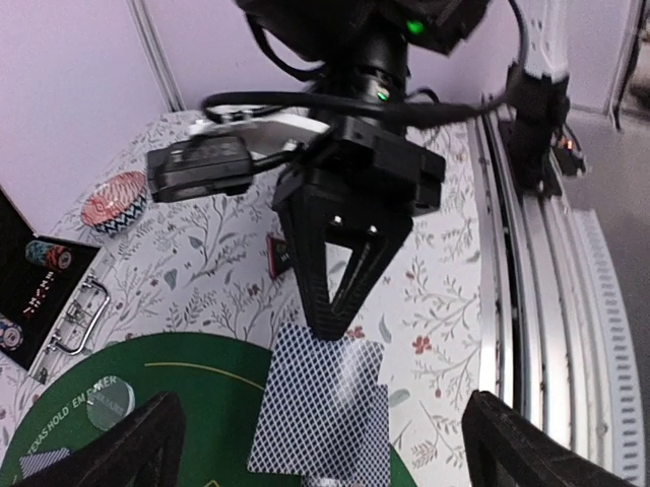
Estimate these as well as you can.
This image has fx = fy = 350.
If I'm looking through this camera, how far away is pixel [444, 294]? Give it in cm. 33.2
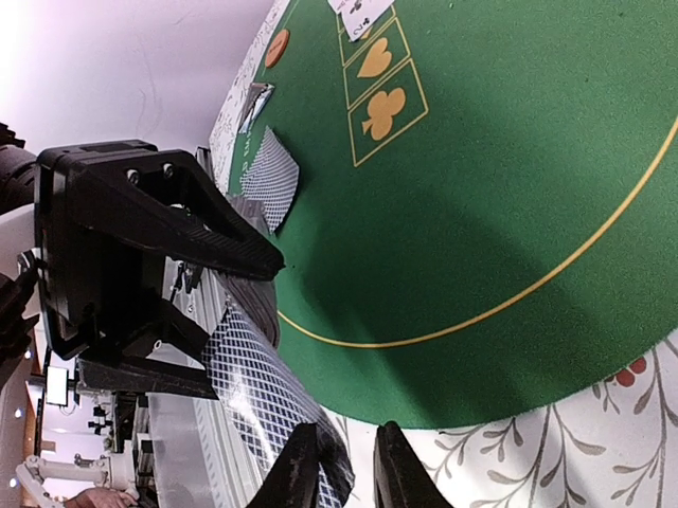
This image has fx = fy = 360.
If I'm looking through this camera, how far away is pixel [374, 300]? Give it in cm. 16.5
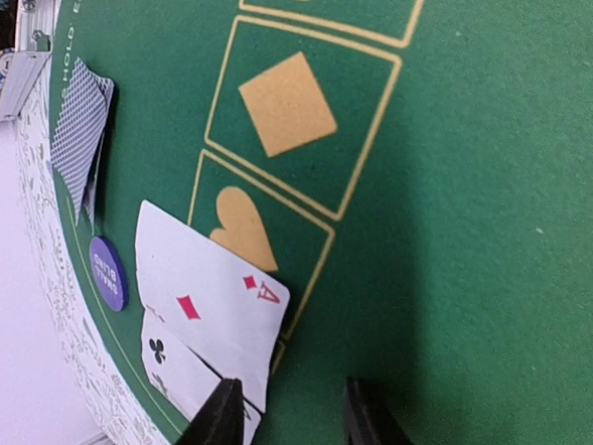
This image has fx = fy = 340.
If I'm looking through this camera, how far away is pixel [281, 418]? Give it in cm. 11.9
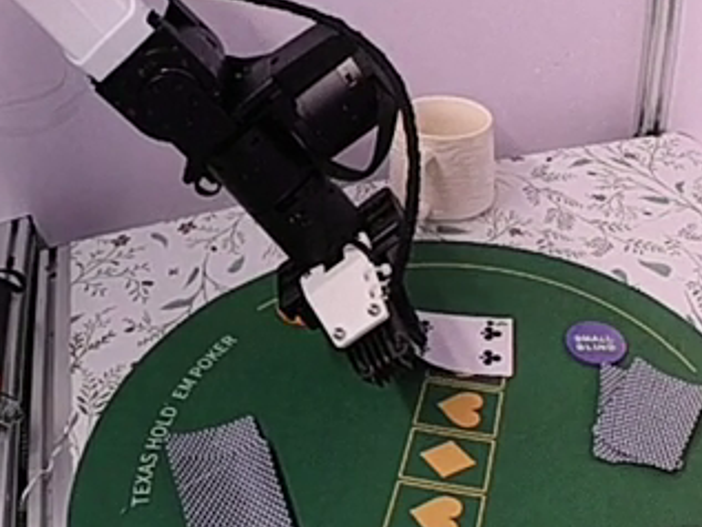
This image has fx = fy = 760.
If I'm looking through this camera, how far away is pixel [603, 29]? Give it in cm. 81.4
